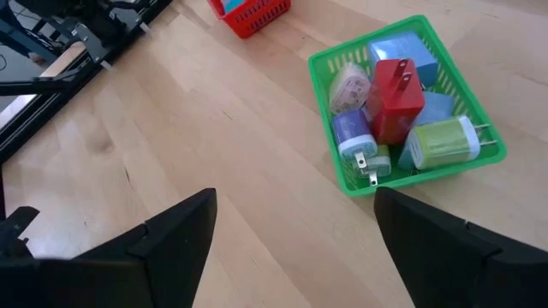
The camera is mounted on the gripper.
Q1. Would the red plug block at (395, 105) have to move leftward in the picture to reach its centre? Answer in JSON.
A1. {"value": "yes"}

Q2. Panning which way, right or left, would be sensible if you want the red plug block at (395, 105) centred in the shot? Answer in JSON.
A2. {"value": "right"}

